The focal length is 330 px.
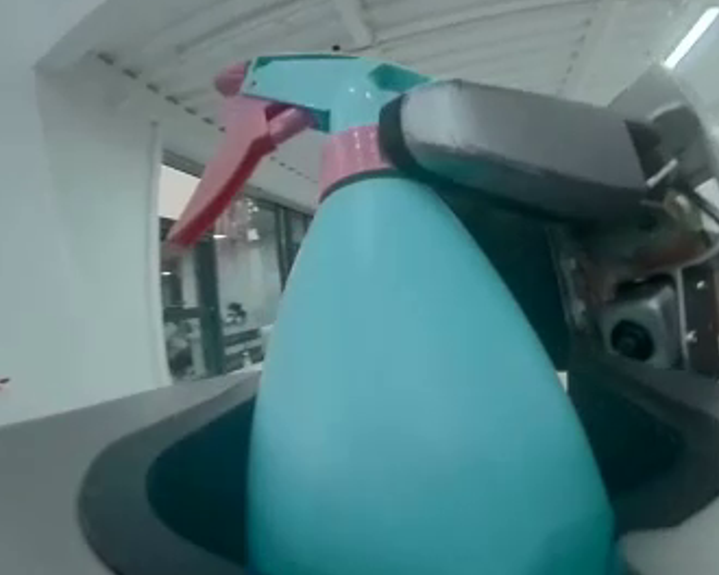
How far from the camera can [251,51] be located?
1406mm

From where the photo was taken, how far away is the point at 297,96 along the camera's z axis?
107 millimetres

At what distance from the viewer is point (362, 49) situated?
4.600 feet

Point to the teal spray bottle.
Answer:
[425,373]

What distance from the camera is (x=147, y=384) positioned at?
1.699 meters

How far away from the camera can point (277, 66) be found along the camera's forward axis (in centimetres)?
11.2

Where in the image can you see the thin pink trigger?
[225, 168]

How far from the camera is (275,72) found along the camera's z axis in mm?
112

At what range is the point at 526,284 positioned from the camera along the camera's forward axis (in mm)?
112
